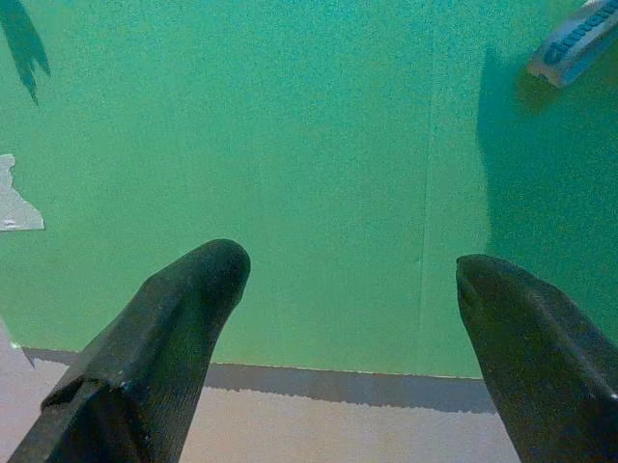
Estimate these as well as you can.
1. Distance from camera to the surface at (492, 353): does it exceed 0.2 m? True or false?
False.
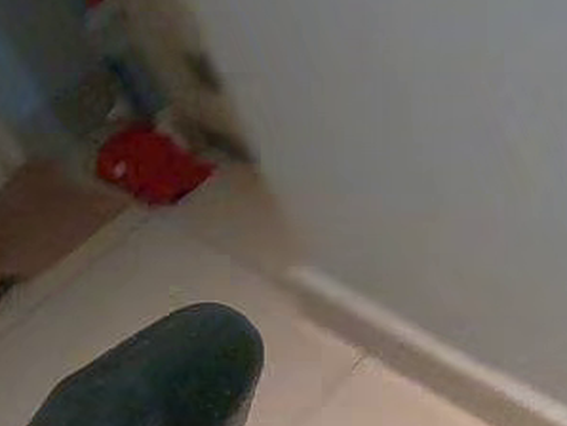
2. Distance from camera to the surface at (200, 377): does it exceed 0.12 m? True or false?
False.
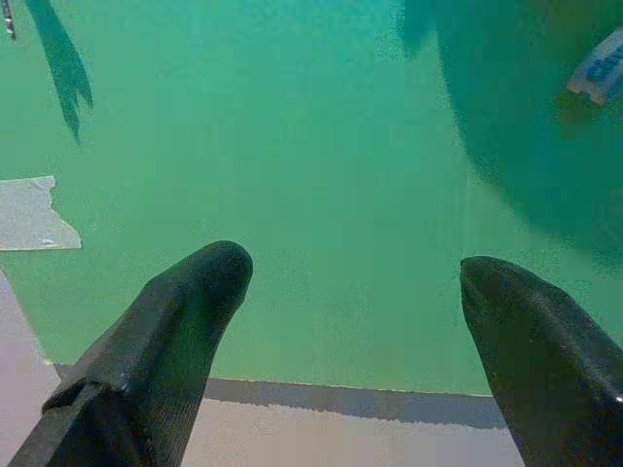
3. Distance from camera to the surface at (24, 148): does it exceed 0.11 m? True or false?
True.
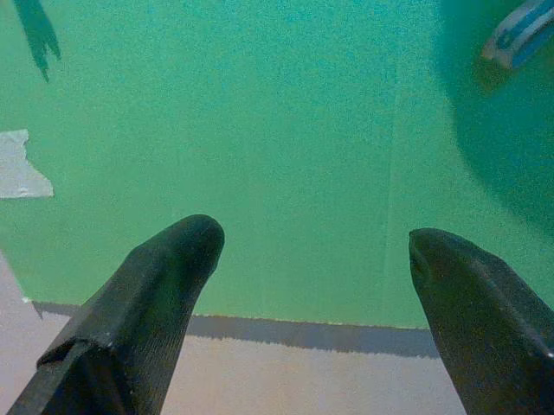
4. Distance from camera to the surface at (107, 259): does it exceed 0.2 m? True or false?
True.
